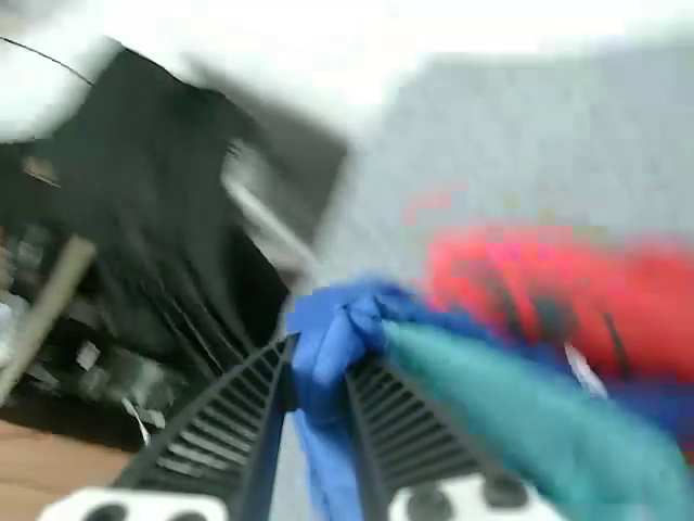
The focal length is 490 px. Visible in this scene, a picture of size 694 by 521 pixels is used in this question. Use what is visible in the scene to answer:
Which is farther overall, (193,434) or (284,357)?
(284,357)

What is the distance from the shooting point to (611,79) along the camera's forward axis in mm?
407

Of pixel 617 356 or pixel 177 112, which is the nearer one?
pixel 617 356

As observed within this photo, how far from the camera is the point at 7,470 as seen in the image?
3.836 ft

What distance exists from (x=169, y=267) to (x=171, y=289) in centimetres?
4.1

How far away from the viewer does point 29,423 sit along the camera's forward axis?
129.0 cm

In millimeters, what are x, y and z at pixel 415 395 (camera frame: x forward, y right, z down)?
(103, 15, 28)

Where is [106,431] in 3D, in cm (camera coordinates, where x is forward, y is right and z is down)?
(147.4, -71.4, 50.7)

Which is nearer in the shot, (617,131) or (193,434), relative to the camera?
(193,434)

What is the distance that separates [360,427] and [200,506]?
3.6 centimetres

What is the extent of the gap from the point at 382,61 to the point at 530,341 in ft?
1.320

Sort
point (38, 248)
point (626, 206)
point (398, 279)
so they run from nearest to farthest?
1. point (626, 206)
2. point (398, 279)
3. point (38, 248)

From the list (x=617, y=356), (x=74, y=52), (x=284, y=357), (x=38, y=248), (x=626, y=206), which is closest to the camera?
(x=284, y=357)

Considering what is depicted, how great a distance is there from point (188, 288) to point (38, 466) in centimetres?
95.5

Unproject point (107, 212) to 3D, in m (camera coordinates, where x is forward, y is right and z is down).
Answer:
(0.624, -0.301, -0.063)

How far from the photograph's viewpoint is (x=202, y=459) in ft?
0.280

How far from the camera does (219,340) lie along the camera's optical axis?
27.26 inches

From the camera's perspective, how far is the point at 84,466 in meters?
1.300

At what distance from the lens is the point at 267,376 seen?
0.114 meters

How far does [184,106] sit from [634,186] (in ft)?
1.571

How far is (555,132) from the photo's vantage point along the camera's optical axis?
1.366 ft

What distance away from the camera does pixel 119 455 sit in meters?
1.362

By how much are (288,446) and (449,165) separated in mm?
297
